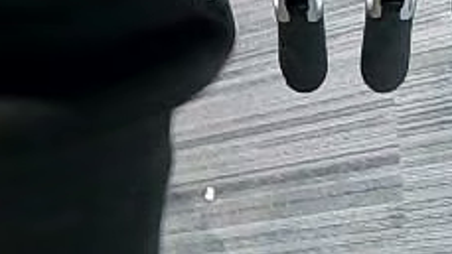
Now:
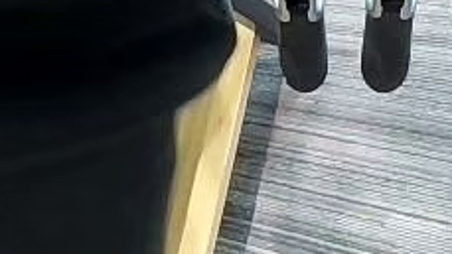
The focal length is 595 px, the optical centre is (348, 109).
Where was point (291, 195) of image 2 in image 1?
out of view
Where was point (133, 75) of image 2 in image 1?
on the gripper
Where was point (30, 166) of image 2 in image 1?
on the gripper
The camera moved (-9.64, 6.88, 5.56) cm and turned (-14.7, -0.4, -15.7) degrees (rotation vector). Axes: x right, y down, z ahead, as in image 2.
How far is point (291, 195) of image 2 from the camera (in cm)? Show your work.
Match in image 1: out of view, so can't triangulate
Depth by eye ≈ 63.0 cm
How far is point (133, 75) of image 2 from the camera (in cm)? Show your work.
Match in image 1: it moves with the camera, so can't triangulate
Depth by eye ≈ 5.2 cm
